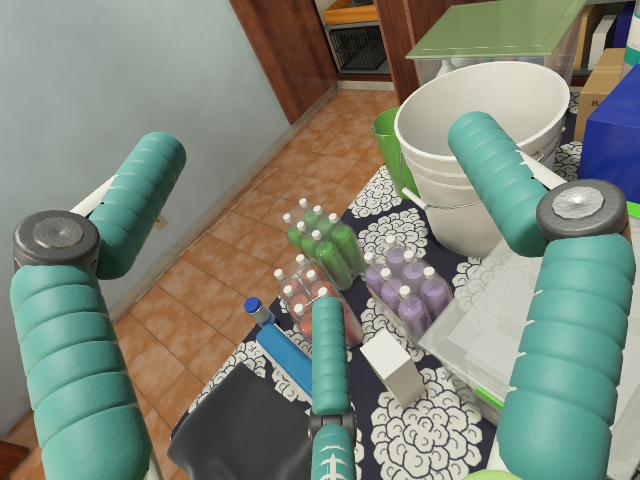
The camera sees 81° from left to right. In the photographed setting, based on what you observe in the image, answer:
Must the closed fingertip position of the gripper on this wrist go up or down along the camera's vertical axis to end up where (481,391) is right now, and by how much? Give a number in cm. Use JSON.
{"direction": "down", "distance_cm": 21.2}

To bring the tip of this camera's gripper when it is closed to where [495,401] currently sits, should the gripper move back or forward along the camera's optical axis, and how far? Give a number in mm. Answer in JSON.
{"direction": "forward", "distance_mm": 364}

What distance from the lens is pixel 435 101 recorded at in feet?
2.917

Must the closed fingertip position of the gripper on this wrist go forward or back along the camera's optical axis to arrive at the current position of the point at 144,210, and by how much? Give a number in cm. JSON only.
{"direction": "back", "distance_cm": 4.1}

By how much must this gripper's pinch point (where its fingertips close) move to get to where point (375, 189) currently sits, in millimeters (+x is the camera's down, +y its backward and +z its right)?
(-152, -1068, 176)

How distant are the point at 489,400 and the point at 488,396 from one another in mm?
12

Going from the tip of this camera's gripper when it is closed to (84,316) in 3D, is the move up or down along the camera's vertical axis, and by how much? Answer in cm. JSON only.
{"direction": "down", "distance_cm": 2.2}

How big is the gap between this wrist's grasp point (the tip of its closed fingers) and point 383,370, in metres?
0.584

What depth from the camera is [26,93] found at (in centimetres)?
154.1

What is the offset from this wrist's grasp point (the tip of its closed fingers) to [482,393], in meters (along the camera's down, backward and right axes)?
(0.215, -0.378, 0.218)

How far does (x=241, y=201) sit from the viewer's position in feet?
7.807

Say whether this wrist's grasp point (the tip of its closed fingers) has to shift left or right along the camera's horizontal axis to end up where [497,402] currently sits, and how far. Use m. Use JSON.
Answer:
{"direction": "right", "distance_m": 0.231}

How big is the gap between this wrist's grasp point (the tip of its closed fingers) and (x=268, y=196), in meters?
2.217

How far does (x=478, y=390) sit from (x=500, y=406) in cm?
3.1

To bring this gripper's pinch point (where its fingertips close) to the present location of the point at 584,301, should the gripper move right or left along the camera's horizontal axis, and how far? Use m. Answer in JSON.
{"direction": "right", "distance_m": 0.041}

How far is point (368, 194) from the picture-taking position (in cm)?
119.5

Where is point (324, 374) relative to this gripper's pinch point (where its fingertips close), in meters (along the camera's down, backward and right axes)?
(0.058, -0.008, 0.001)

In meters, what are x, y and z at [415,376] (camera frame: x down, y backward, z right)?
(0.254, -0.701, 0.178)

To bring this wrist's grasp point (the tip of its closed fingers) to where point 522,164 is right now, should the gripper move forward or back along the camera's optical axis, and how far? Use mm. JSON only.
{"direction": "back", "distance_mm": 45}
